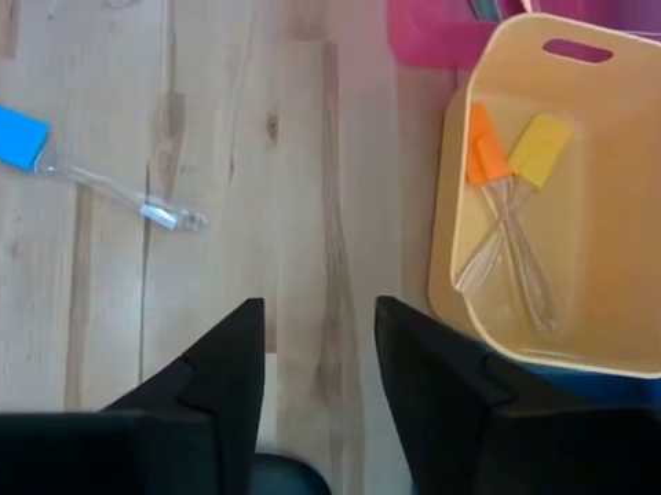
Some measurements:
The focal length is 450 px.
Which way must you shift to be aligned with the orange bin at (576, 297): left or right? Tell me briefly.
Right!
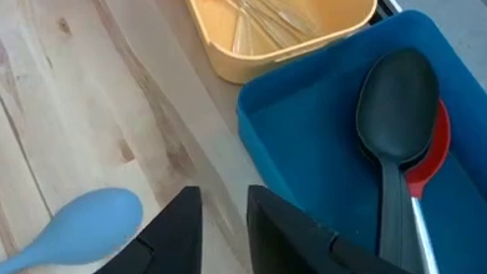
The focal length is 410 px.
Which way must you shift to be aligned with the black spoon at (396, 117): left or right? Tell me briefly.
Right!
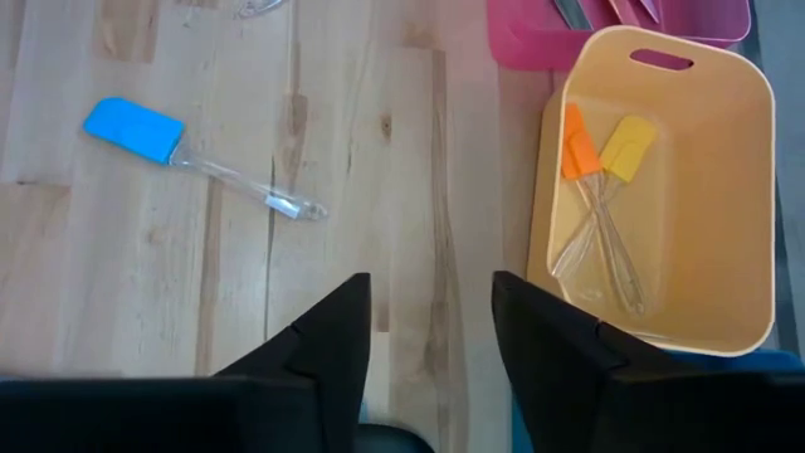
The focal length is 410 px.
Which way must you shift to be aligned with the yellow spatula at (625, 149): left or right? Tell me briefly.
Right!
